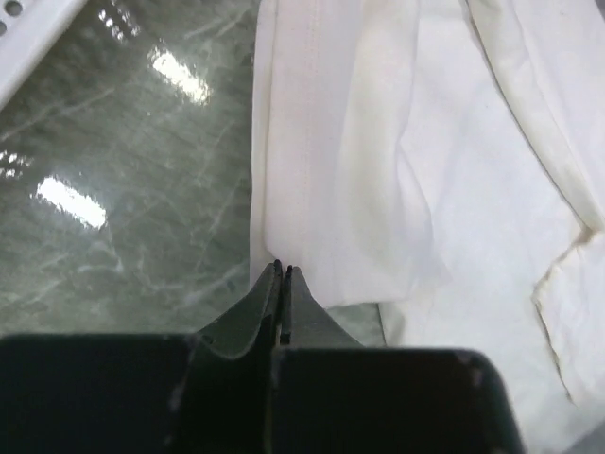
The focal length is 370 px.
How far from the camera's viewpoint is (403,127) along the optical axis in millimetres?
255

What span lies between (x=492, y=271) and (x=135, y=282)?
0.953 feet

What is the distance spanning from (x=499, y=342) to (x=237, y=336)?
355mm

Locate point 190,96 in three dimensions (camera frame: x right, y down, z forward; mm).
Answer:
(-64, -77, 214)

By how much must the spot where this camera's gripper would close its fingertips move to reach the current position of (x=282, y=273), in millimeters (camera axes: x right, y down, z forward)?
(-1, -1, -14)

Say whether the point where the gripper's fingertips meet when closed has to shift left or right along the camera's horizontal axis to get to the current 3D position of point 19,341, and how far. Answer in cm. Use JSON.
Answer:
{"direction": "left", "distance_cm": 2.0}

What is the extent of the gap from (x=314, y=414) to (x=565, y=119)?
1.227 ft

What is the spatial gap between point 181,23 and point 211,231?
12.1cm

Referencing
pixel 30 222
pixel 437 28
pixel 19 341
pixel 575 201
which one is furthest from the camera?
pixel 575 201

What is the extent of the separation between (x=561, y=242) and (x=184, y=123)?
35.6cm

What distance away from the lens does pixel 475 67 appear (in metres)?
0.274

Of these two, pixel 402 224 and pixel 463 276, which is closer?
pixel 402 224

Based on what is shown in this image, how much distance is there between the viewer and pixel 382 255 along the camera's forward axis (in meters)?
0.262

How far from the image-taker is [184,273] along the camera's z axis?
0.779 feet

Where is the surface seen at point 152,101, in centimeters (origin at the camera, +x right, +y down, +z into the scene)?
(-8.4, -7.2, 20.8)

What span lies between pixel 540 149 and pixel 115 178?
1.074ft

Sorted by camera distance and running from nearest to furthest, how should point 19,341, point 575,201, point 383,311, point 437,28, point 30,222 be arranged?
point 19,341 < point 30,222 < point 437,28 < point 383,311 < point 575,201

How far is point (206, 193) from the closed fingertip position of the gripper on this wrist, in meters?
0.104

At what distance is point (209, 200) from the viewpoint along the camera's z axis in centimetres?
23.2

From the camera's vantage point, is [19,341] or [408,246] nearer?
[19,341]

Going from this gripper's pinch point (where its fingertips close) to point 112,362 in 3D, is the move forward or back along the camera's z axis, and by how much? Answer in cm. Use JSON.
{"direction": "back", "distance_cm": 11.7}

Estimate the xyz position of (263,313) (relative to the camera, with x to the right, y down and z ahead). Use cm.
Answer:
(-1.0, 2.1, 9.4)

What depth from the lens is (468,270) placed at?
317 millimetres

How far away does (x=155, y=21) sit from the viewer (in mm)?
199

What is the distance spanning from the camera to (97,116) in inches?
7.89

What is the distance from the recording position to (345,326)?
11.47 inches

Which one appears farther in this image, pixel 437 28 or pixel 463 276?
pixel 463 276
